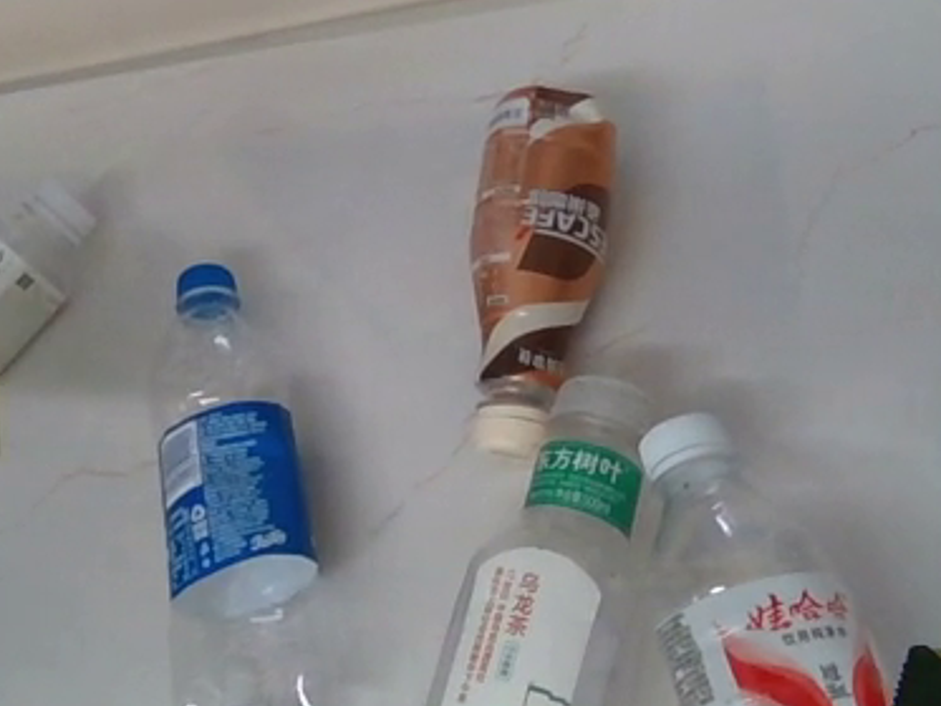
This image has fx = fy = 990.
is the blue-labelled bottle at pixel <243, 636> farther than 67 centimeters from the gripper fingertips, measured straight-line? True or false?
false
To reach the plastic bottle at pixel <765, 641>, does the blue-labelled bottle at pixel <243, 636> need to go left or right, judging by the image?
right
